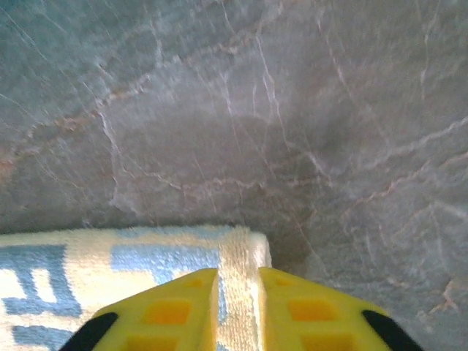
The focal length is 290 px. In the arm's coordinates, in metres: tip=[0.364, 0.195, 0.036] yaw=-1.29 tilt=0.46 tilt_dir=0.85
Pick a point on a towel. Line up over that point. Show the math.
Towel: pixel (59, 276)
Spot straight below the gripper: (243, 271)
Offset right in the picture ≈ -0.076 m
Offset up in the picture ≈ -0.008 m
Picture right, in the arm's axes = (cos(yaw), sin(yaw)) = (cos(-1.29), sin(-1.29)) = (0.277, -0.961)
Picture up, in the arm's axes = (-sin(yaw), cos(yaw)) = (0.961, 0.277)
Move = offset right × picture right + offset up × picture up = -0.076 × (0.277, -0.961) + (-0.008) × (0.961, 0.277) = (-0.029, 0.071) m
Target = tip + move = (0.364, 0.195) + (-0.029, 0.071) = (0.335, 0.266) m
Length of the move = √((-0.029)² + 0.071²) = 0.077 m
Already lined up (within 0.02 m)? 0.077 ≥ 0.02, so no
